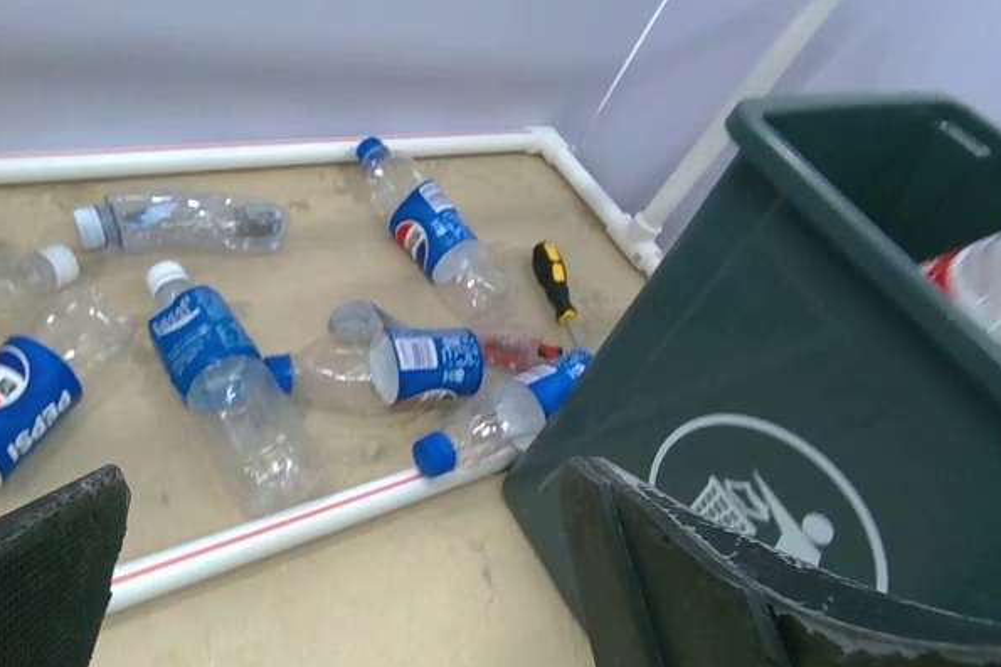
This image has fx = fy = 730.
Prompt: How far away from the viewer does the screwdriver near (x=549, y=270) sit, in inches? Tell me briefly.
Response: From where the picture was taken, the screwdriver near (x=549, y=270) is about 29.9 inches away.

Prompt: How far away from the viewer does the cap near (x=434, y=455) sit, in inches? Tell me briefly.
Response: From where the picture was taken, the cap near (x=434, y=455) is about 20.1 inches away.

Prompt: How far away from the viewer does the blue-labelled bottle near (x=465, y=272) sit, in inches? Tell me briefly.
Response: From where the picture was taken, the blue-labelled bottle near (x=465, y=272) is about 26.6 inches away.

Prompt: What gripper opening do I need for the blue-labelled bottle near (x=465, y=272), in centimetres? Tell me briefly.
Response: The blue-labelled bottle near (x=465, y=272) has a width of 6.0 centimetres.

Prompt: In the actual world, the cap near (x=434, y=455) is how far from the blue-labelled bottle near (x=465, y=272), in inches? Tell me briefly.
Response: Straight-line distance, the cap near (x=434, y=455) to the blue-labelled bottle near (x=465, y=272): 8.8 inches.

